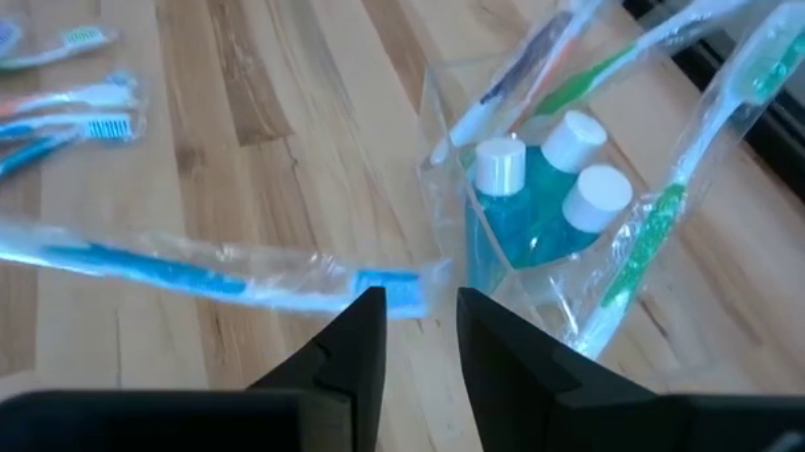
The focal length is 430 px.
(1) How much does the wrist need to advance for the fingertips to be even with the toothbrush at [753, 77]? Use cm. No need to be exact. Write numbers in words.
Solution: five centimetres
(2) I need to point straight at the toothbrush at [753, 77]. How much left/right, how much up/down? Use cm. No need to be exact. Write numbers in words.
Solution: eleven centimetres right, five centimetres up
